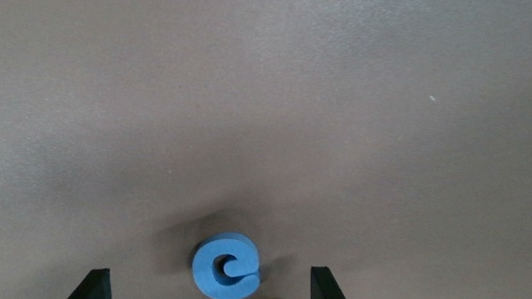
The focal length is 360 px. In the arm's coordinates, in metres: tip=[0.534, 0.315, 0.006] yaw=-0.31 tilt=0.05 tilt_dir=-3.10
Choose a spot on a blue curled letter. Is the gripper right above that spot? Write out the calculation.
Blue curled letter: pixel (237, 283)
Going straight down, the gripper lands at: (211, 270)
Offset right in the image ≈ 0.013 m
Offset up in the image ≈ -0.006 m
Image right, in the arm's axes = (cos(yaw), sin(yaw)) = (cos(-0.31), sin(-0.31)) = (0.952, -0.305)
Image up, in the arm's axes = (-sin(yaw), cos(yaw)) = (0.305, 0.952)
Move = offset right × image right + offset up × image up = 0.013 × (0.952, -0.305) + (-0.006) × (0.305, 0.952) = (0.011, -0.010) m
Goal = tip + move = (0.534, 0.315) + (0.011, -0.010) = (0.545, 0.305) m
Length of the move = √(0.011² + (-0.010)²) = 0.015 m
Lined up (within 0.02 m)? 0.015 < 0.02, so yes
